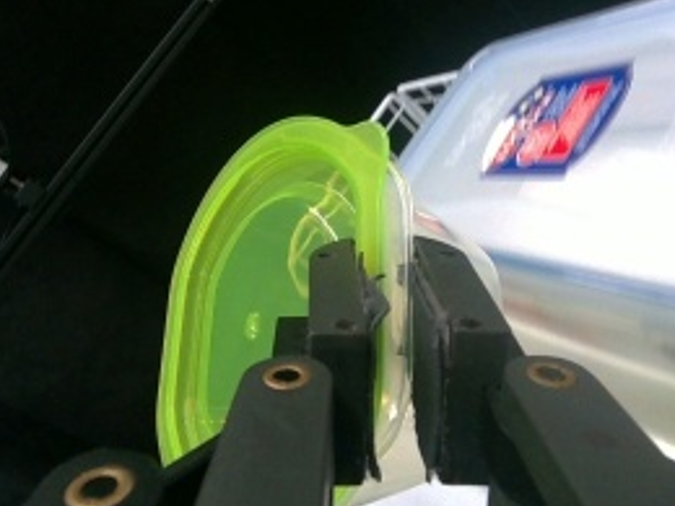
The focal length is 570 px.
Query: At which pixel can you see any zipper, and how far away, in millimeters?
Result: This photo doesn't show any zipper.
Query: I need the actual distance from the surface at (434, 133) to the surface at (227, 81), not the on-screen one. Answer in a sentence.
Result: In the real scene, the surface at (434, 133) and the surface at (227, 81) are separated by 1017 mm, point to point.
Query: Give the pixel coordinates of a food box.
Result: (668, 164)
Query: Checking: how far is the surface at (507, 211) from my camera right now? Answer in a sentence.
Result: The camera sees the surface at (507, 211) at a depth of 204 mm.
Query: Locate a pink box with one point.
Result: I can't see the pink box here.
